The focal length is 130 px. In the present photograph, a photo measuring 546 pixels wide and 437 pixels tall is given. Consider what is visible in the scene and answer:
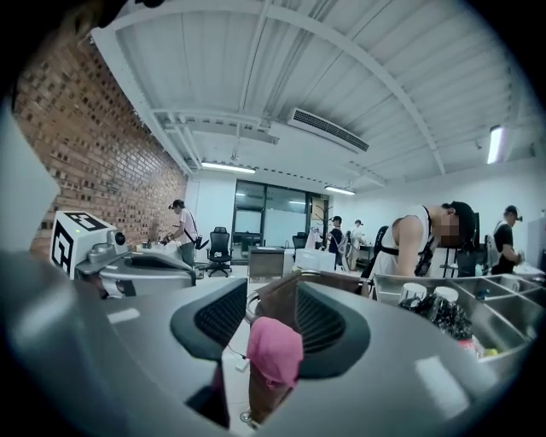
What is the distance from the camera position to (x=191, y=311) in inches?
1.91
